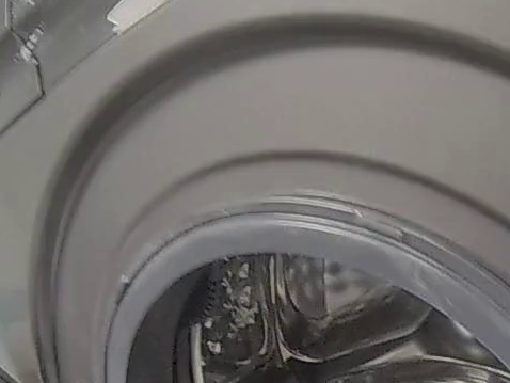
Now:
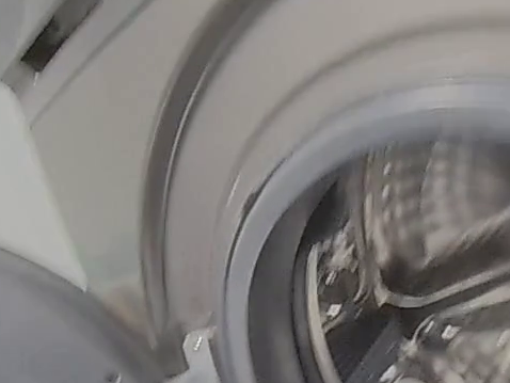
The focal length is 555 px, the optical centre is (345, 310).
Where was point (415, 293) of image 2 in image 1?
[317, 351]
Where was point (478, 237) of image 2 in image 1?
[373, 301]
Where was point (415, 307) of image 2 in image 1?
[318, 363]
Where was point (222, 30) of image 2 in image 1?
[96, 139]
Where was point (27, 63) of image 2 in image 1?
out of view
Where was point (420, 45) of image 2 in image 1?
[259, 171]
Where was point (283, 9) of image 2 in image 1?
[146, 125]
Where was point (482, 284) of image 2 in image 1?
[379, 346]
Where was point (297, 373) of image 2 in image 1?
out of view
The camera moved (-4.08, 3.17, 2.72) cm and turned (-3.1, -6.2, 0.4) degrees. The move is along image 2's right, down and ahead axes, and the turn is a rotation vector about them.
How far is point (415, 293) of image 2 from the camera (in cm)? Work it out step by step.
Match in image 1: (317, 351)
Lens distortion: small
Without the rotation = (317, 351) rotated by (3.1, 6.2, -0.4) degrees = (377, 321)
Parallax in x = 377 - 415 = -38 px
Pixels from centre = 377 - 345 = 32 px
Depth = (focal length · move right - pixels from centre · move ahead) / parallax = (555 · (-4.08) - 32 · 2.72) / (-38) = (-2264.4 - 87.04) / (-38) = -2351.44 / (-38) = 61.9 cm
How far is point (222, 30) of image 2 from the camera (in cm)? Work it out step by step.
Match in image 1: (96, 139)
Lens distortion: too large to triangulate
Estimated depth ≈ 24.3 cm
